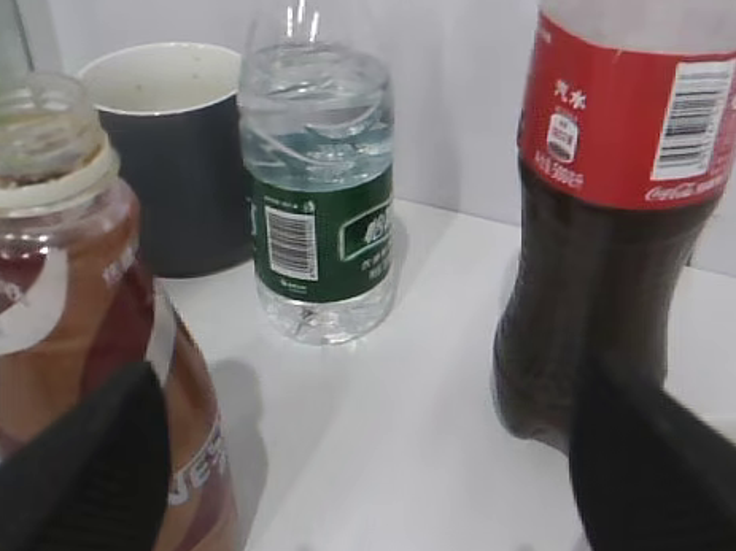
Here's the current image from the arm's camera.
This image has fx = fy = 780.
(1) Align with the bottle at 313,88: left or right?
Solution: left
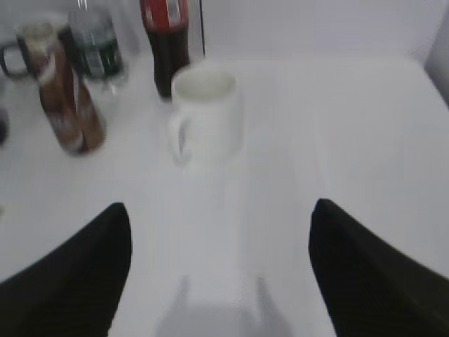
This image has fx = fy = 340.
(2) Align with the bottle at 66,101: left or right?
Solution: left
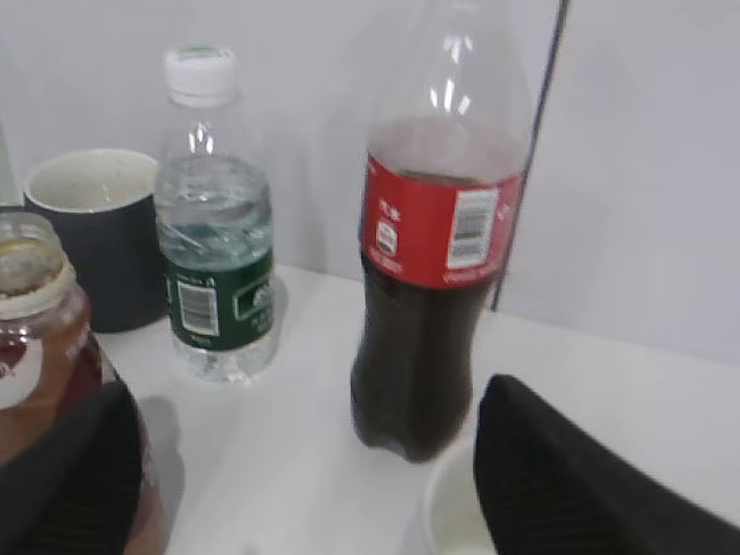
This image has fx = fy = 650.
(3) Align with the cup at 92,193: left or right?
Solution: left
